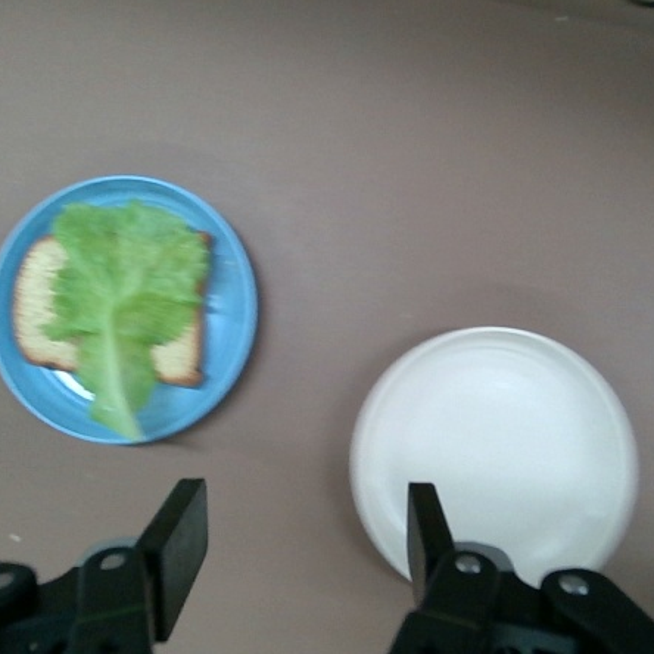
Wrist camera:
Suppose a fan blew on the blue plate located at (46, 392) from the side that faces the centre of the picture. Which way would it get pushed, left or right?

Left.

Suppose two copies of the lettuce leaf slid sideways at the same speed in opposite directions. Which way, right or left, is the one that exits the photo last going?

Right.

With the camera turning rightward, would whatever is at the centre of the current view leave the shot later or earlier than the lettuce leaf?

Later.

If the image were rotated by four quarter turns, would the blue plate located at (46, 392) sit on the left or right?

Left.

